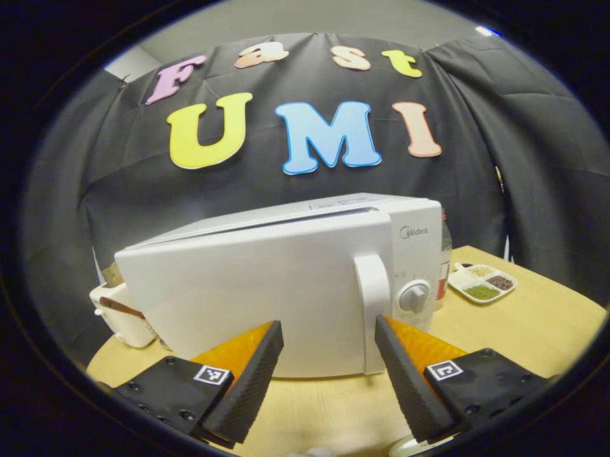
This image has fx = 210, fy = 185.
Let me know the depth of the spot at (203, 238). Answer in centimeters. 17.0 centimeters
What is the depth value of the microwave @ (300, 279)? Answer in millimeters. 163 millimeters
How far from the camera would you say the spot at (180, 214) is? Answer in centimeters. 60.8 centimeters
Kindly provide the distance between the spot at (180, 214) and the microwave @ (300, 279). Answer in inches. 24.6 inches
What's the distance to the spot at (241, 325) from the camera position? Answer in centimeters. 18.0 centimeters
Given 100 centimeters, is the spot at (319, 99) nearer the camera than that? Yes
